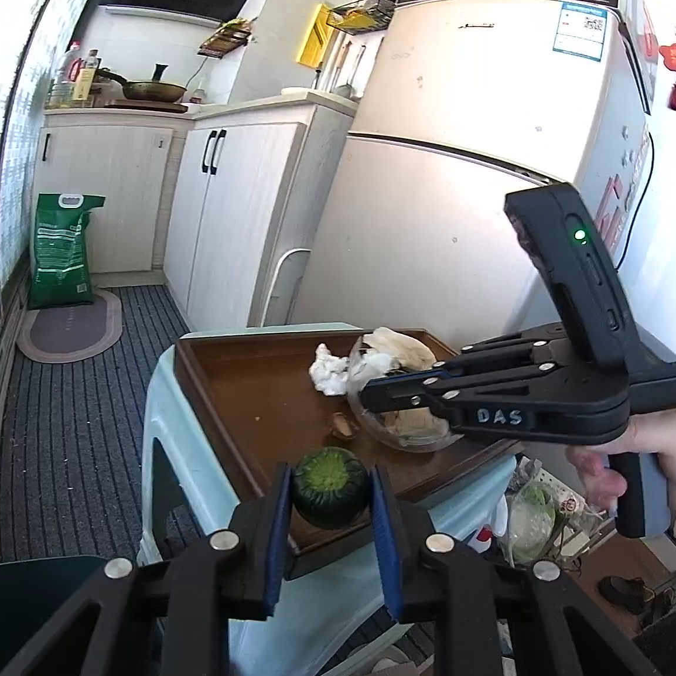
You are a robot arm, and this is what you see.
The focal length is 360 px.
| distance the brown wooden tray seen at (260,410) to the dark green round fruit seen at (328,479) | 13 cm. |
| the brown wooden tray seen at (260,410) depth estimate | 23 cm. |
| farther from viewpoint the fridge seen at (487,98) vs the green sack seen at (58,262) | The green sack. |
